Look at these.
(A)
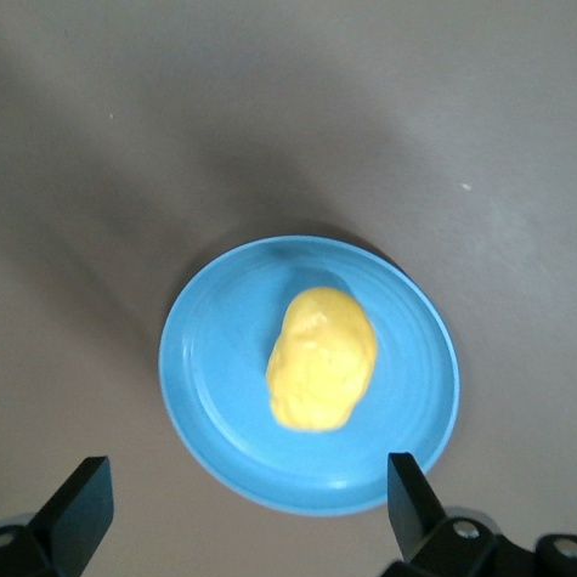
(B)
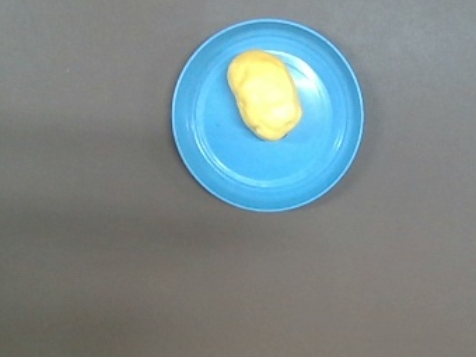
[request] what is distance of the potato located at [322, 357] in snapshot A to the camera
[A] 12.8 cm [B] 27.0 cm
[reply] [B] 27.0 cm
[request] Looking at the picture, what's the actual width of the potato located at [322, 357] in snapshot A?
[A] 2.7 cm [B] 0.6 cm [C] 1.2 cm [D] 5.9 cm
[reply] [D] 5.9 cm
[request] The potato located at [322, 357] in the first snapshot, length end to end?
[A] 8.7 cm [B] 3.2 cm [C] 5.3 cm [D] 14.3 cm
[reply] [A] 8.7 cm
